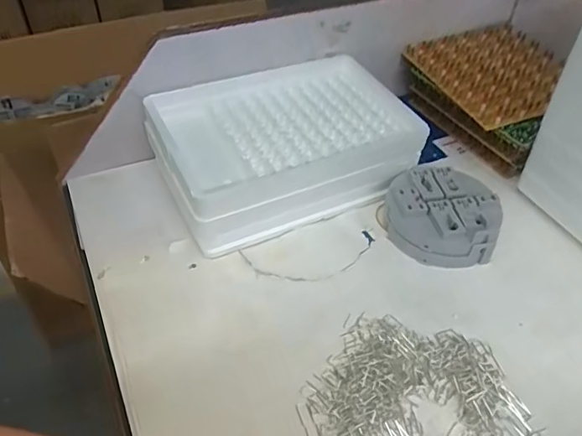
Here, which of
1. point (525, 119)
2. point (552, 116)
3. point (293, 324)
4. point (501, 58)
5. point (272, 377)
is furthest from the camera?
point (501, 58)

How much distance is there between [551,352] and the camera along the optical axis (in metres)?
0.38

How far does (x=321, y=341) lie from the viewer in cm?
38.3

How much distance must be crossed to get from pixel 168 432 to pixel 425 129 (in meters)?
0.34

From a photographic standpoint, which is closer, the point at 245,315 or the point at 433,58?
the point at 245,315

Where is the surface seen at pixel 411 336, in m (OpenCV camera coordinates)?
(0.095, 0.094, 0.388)

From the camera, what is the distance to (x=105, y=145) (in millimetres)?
490

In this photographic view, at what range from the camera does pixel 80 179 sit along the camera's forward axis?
49.2 centimetres

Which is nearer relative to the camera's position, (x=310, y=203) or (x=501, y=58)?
(x=310, y=203)

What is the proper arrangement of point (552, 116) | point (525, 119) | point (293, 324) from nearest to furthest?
point (293, 324), point (552, 116), point (525, 119)

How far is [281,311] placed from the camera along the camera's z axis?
1.324ft

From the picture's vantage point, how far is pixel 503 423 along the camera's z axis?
0.34 meters

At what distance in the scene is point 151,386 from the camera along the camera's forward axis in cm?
34.8

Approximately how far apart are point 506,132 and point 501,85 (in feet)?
0.23

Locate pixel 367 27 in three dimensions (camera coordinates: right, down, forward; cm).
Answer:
(8.8, -22.0, 56.7)

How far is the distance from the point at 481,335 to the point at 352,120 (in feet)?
0.80

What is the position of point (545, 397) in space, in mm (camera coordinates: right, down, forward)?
(185, 130, 357)

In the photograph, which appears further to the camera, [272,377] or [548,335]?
[548,335]

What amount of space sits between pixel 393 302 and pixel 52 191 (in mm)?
590

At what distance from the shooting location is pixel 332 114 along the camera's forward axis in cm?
50.9

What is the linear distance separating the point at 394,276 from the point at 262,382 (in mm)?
151

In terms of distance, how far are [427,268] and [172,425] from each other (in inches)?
9.70

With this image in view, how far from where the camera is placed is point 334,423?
0.34m
